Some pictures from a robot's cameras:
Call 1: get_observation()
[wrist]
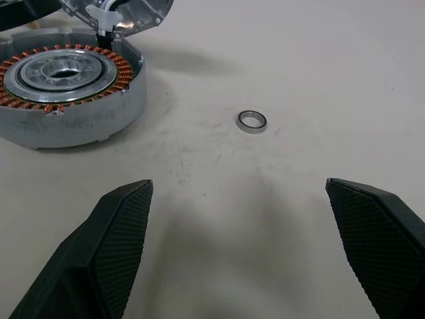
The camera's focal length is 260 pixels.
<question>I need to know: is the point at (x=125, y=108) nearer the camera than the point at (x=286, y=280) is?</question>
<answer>No.</answer>
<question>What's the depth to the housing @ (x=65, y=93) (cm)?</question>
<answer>13.5 cm.</answer>
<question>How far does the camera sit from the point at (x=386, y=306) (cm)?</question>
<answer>6.7 cm.</answer>
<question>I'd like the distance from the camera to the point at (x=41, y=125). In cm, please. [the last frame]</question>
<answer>12.5 cm.</answer>
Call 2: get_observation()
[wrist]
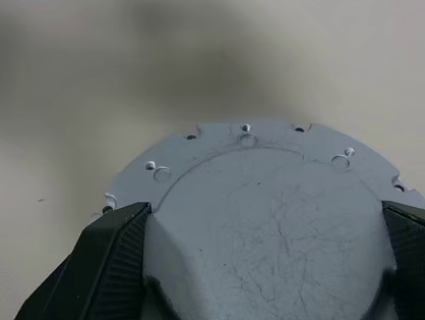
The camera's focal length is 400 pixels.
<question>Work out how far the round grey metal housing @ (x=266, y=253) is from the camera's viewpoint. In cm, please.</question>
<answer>8.9 cm.</answer>
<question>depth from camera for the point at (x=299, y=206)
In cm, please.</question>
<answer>9.6 cm.</answer>
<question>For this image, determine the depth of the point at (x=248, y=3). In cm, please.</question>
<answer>19.1 cm.</answer>
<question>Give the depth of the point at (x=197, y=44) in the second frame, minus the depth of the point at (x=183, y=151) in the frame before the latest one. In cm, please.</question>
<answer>3.1 cm.</answer>
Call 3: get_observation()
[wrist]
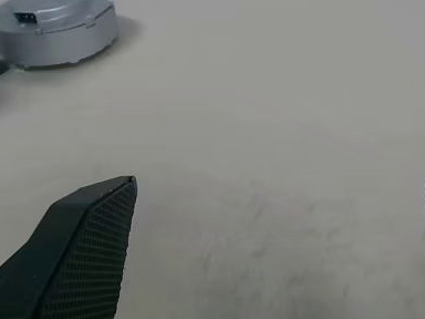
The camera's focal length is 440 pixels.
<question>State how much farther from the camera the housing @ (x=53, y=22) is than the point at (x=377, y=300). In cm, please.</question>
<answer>13.0 cm.</answer>
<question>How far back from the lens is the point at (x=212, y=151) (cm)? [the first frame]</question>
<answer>14.9 cm.</answer>
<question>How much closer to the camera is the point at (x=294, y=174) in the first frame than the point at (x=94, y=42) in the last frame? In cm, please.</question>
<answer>15.7 cm.</answer>
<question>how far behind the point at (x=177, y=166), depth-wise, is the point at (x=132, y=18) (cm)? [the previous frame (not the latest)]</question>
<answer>7.5 cm.</answer>
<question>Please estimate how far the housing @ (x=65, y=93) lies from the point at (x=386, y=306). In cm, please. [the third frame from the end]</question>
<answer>15.5 cm.</answer>
